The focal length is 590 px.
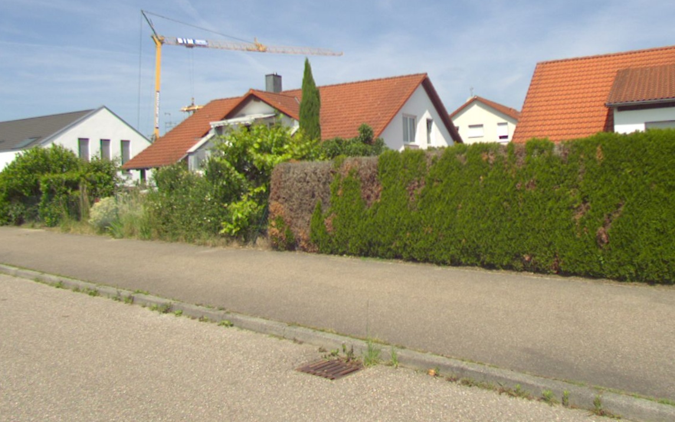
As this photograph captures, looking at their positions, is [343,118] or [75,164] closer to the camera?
[75,164]

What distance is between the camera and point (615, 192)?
7042 millimetres

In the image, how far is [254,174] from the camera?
12468 millimetres

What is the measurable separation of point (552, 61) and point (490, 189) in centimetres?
1756

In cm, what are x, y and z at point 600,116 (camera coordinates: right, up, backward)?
(880, 308, -1929)

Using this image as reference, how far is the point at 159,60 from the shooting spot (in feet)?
184

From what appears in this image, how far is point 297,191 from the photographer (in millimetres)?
10908

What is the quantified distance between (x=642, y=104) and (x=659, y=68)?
465 cm

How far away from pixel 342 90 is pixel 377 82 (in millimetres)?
1793

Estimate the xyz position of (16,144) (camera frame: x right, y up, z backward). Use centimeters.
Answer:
(-2046, 416, -3812)

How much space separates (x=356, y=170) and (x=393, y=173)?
30.8 inches

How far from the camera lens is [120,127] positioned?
40343 mm

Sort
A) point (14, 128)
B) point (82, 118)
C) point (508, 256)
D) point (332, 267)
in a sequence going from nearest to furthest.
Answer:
point (508, 256), point (332, 267), point (82, 118), point (14, 128)

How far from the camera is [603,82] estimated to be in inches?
825

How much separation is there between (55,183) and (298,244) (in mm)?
11117

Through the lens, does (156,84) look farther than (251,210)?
Yes

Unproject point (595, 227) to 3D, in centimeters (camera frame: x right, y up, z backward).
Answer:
(319, -19, -719)

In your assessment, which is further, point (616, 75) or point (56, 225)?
point (616, 75)

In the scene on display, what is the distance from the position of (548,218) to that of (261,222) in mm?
6038

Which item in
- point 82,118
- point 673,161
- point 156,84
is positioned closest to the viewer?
point 673,161

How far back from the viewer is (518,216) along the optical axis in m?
7.84

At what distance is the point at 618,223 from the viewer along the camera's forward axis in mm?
6983

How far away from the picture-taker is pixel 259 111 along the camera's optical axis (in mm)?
27275
